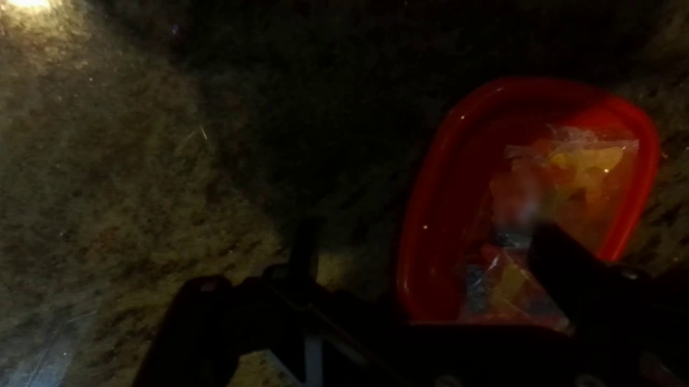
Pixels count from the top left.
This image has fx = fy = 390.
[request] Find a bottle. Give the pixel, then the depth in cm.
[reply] I'd need a view that shows the bottle, and this one doesn't.
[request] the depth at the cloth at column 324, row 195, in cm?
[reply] I'd need a view that shows the cloth, and this one doesn't.
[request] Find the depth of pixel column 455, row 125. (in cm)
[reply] Roughly 19.0 centimeters from the viewpoint.
